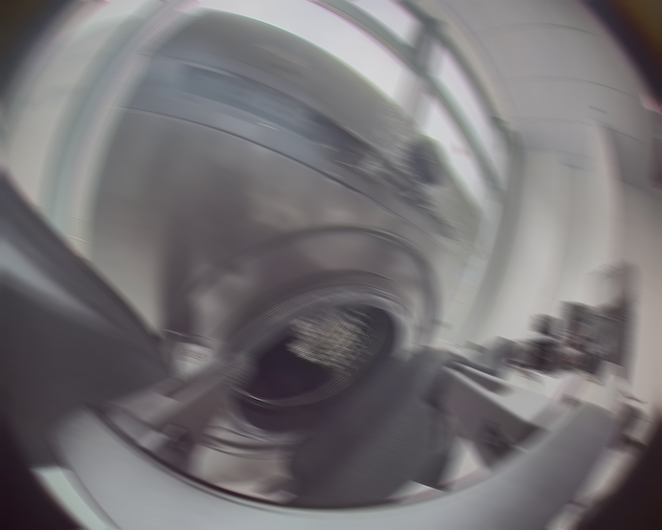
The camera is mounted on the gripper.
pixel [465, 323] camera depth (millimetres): 1685
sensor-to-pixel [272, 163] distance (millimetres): 118
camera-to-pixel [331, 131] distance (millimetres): 123
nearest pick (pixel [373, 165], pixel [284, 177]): pixel [284, 177]
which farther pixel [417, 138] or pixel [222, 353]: pixel [417, 138]
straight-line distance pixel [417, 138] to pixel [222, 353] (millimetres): 317
